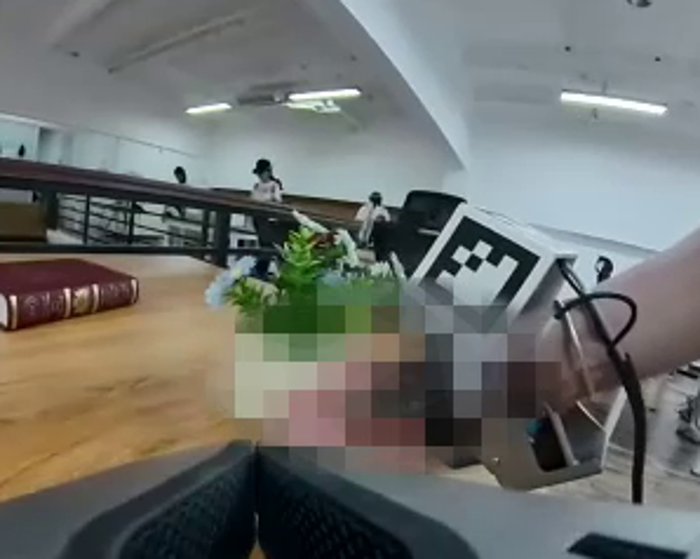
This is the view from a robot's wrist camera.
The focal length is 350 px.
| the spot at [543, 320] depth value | 0.19m |
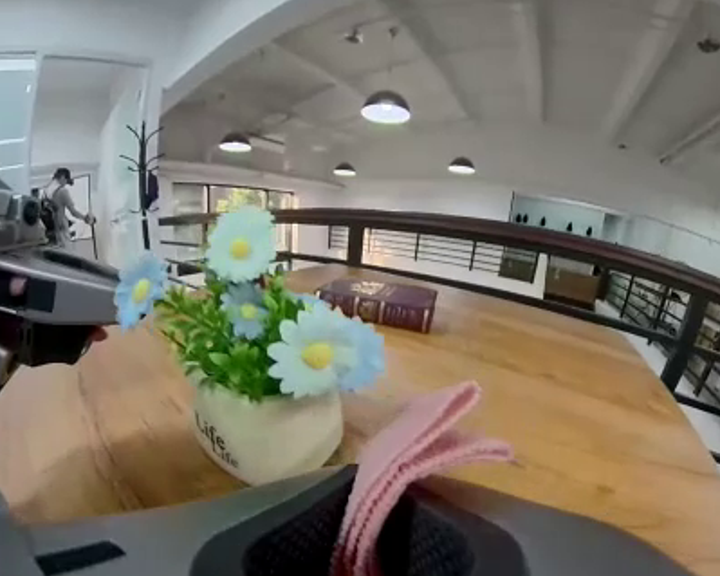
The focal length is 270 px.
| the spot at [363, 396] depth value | 0.27m |
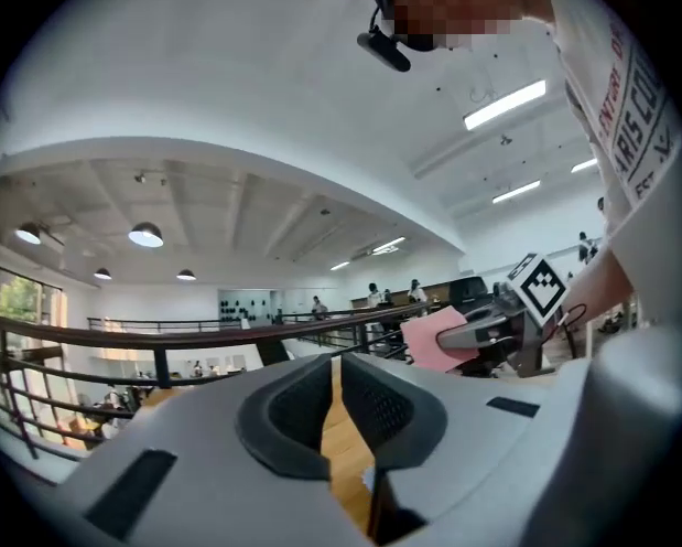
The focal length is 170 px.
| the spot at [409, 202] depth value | 2.27m |
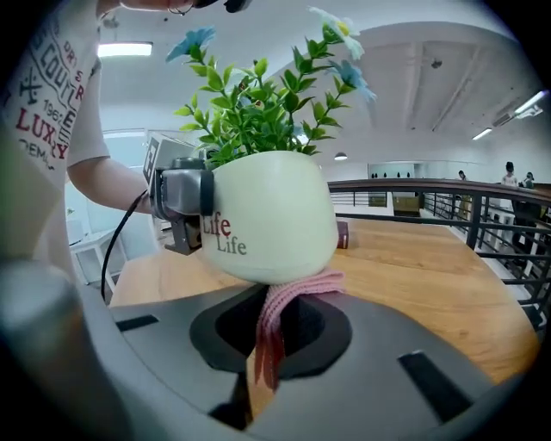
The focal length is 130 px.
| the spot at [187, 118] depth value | 1.75m |
